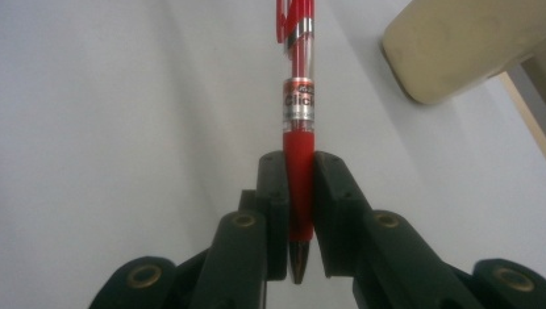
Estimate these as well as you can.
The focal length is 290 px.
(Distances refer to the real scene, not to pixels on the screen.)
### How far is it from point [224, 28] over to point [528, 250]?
Point [224, 28] and point [528, 250] sit about 12.9 in from each other.

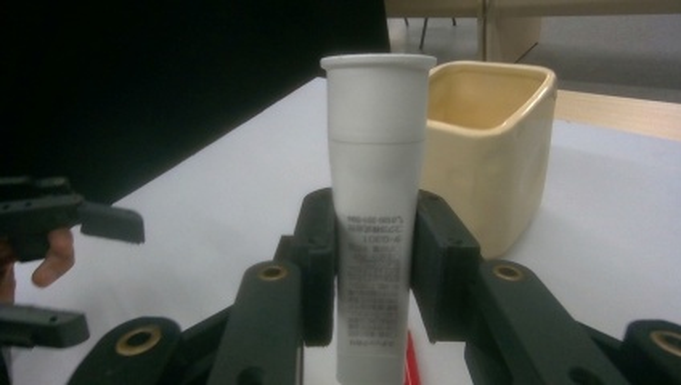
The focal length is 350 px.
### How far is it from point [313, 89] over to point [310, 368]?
Point [313, 89] and point [310, 368] sit about 17.5 in from each other.

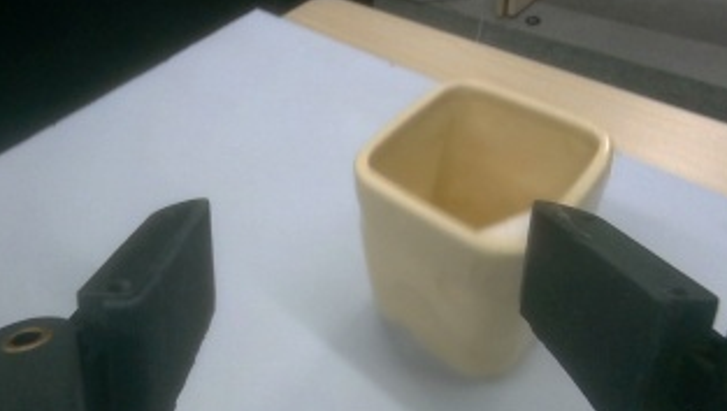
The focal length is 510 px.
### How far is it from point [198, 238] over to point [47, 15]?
Point [198, 238] and point [47, 15] sit about 36.7 in from each other.

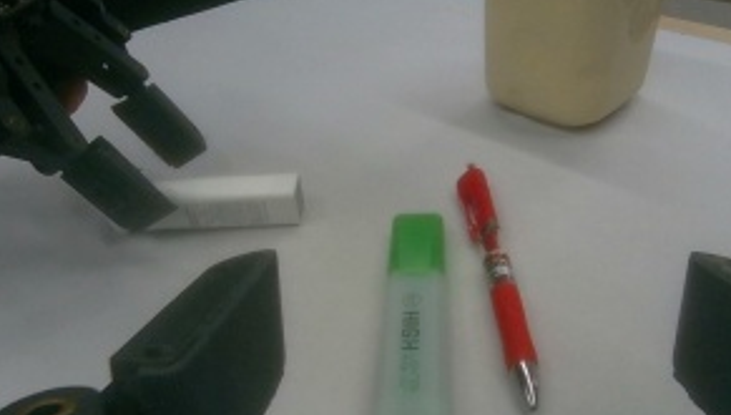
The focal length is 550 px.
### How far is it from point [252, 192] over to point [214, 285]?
Point [252, 192] and point [214, 285] sit about 7.4 in from each other.

